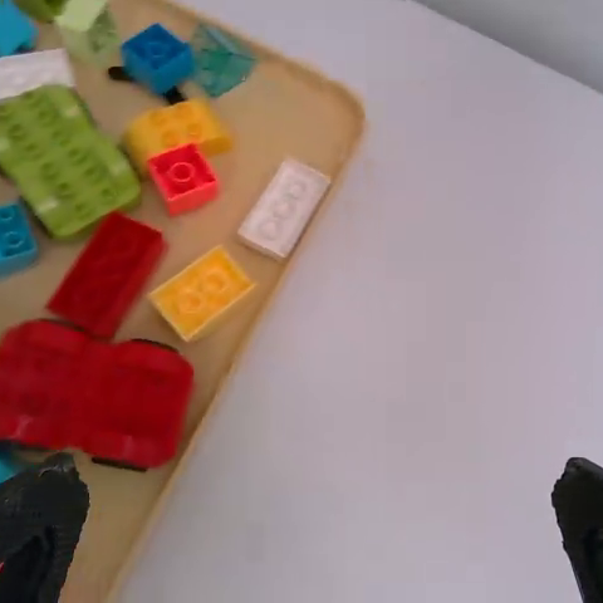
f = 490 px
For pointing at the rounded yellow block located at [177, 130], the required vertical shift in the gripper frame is up.
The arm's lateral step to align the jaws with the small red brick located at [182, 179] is 8.1 cm left.
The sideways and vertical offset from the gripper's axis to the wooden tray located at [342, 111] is 1.8 cm right and 4.4 cm up.
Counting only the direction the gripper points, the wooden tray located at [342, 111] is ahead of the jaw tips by 30.0 cm.
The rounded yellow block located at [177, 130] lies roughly 26.1 cm from the fingertips.
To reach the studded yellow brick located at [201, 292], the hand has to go left.
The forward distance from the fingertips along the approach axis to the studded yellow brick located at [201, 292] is 16.8 cm.
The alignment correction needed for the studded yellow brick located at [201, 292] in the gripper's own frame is 6.2 cm left and 3.6 cm down.
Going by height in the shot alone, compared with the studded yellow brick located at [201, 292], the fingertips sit lower.
